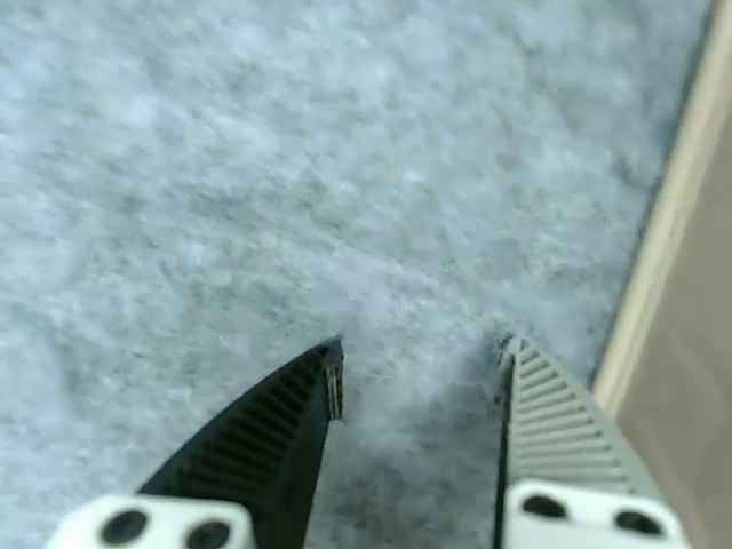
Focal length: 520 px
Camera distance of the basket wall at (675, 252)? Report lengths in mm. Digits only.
108
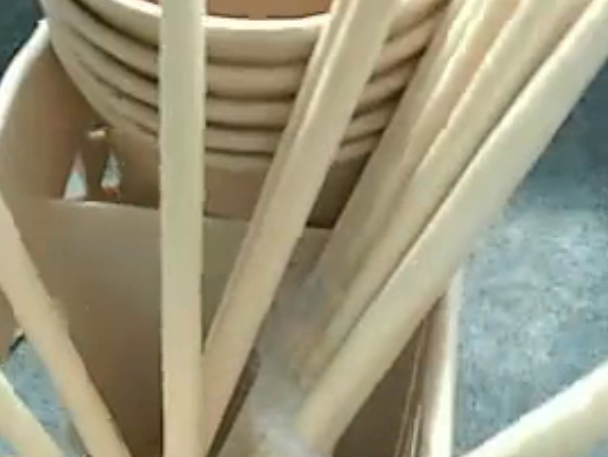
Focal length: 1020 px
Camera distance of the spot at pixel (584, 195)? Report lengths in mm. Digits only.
369
